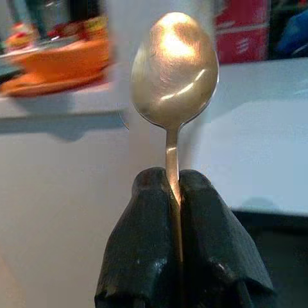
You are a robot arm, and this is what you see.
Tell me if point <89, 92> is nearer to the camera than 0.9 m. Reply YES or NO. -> YES
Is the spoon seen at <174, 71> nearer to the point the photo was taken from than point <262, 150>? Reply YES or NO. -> YES
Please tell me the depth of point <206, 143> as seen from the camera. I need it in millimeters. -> ~361 mm
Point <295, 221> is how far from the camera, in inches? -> ~8.6 in
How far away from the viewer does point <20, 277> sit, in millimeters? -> ~816 mm
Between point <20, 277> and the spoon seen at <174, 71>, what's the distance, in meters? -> ~0.924 m
